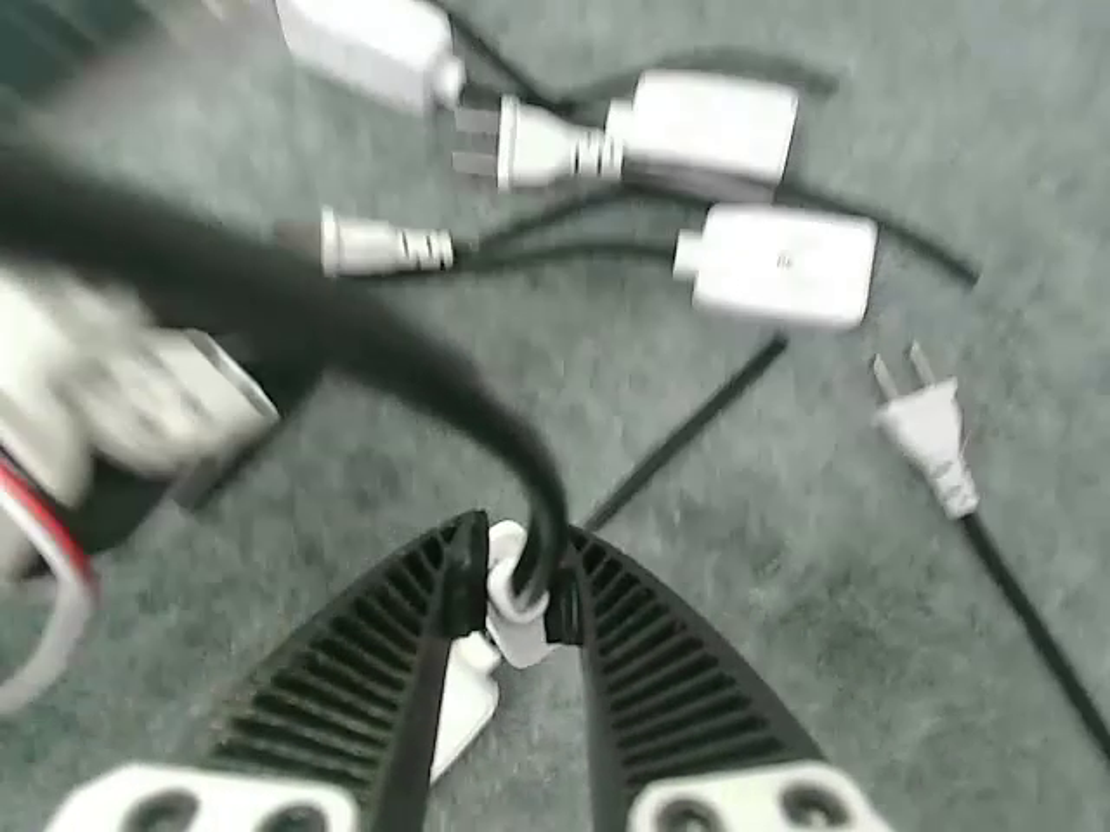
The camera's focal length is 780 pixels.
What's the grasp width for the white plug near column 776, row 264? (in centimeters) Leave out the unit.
3.4
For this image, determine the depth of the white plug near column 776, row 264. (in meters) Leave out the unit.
0.234
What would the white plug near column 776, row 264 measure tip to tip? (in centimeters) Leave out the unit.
5.7
